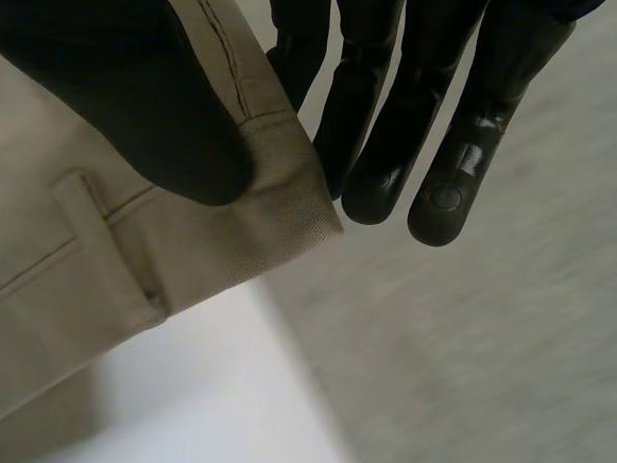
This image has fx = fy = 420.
How far does the camera sit from the spot at 477,290? Reply in plain English.
Answer:
Roughly 52.6 cm from the viewpoint.
What depth does the camera see the spot at 154,452 at? Reply in plain English.
Answer:
It's about 40.4 cm away.
Estimate depth: the spot at 177,379. Reply in plain English.
Answer:
It's about 45.0 cm away.
please estimate depth for the spot at 193,324
Reply in plain English.
Answer:
It's 49.8 cm away.
Need depth of the spot at 163,421 from the camera. Reply in plain English.
Answer:
Around 42.2 cm.
What's the range from the camera to the spot at 610,241? Reply in plain English.
Answer:
47.4 cm from the camera.
